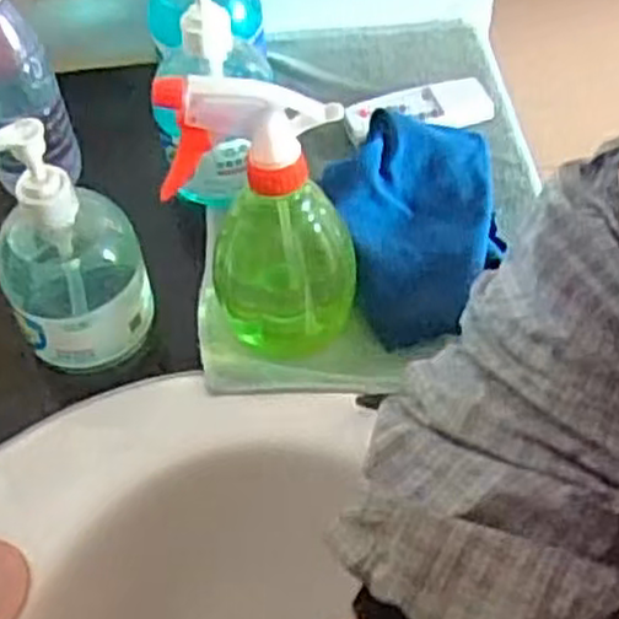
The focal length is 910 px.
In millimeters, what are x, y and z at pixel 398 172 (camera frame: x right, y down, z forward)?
(56, -88, 589)

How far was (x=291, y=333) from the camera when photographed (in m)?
0.55

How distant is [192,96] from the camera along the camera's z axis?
1.409ft

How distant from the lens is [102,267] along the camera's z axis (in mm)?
517

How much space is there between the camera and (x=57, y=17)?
69.4 centimetres

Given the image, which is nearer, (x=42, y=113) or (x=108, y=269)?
(x=108, y=269)

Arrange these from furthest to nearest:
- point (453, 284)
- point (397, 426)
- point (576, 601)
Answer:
point (453, 284)
point (397, 426)
point (576, 601)

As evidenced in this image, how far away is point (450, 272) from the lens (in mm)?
568

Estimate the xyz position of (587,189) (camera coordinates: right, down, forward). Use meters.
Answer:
(0.102, -0.044, 0.347)

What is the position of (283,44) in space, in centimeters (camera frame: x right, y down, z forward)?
(-2.2, -21.3, 73.0)

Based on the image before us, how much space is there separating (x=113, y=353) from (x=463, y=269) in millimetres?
219

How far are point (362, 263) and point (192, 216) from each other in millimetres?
172

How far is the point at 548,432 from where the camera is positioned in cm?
32.8

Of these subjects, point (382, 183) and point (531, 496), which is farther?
point (382, 183)

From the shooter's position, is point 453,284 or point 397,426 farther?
point 453,284

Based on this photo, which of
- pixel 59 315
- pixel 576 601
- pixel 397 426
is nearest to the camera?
pixel 576 601

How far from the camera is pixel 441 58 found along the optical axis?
737 millimetres

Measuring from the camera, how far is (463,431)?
0.34 meters

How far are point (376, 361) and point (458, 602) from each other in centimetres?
24.7

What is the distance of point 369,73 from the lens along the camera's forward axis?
0.72 m

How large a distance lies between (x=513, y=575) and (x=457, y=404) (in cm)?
6.3

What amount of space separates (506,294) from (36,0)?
19.01 inches

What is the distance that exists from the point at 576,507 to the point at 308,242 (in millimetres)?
215
